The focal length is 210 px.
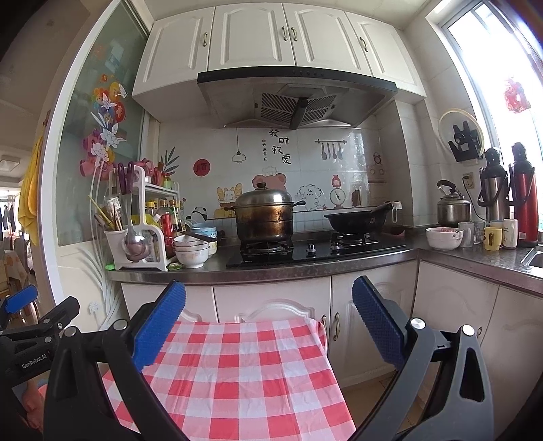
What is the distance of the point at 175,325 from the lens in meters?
0.630

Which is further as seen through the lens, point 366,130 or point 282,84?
point 366,130

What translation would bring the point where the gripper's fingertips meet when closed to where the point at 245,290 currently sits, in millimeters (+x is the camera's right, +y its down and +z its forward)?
(-81, 198, 545)

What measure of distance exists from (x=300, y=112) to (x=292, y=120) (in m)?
0.151

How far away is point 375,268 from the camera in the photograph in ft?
2.269

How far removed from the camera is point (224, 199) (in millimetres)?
1176

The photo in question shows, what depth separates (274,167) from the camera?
1.183 m

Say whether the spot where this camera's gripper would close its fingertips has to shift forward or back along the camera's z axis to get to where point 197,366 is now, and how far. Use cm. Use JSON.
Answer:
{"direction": "forward", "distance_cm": 30.0}

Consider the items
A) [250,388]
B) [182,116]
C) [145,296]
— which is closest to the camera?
[250,388]

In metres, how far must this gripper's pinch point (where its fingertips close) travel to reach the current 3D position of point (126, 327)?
0.090

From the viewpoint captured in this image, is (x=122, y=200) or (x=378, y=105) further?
(x=378, y=105)

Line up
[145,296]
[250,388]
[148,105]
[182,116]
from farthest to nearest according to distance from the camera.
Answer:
[182,116] > [148,105] > [145,296] > [250,388]

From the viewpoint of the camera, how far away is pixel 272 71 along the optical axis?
0.660 metres

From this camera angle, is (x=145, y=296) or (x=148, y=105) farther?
(x=148, y=105)

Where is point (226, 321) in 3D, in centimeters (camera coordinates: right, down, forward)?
(-15.2, 36.1, 67.7)

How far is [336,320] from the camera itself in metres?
0.689

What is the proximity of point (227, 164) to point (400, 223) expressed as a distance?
1.061 meters

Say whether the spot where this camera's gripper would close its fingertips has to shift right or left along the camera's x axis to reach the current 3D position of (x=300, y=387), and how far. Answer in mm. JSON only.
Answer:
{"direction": "right", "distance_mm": 70}

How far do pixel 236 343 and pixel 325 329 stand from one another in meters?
0.343

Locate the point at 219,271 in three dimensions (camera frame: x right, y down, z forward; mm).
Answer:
(-158, 162, 646)

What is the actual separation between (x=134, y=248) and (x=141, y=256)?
48mm

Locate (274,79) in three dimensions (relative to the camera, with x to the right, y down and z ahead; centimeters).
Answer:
(2.2, -56.3, 68.8)

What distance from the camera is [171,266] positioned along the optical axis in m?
0.666

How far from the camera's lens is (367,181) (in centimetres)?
121.4

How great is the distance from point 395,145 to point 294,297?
3.515 feet

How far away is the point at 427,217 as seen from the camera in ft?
3.171

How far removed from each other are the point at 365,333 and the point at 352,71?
1224mm
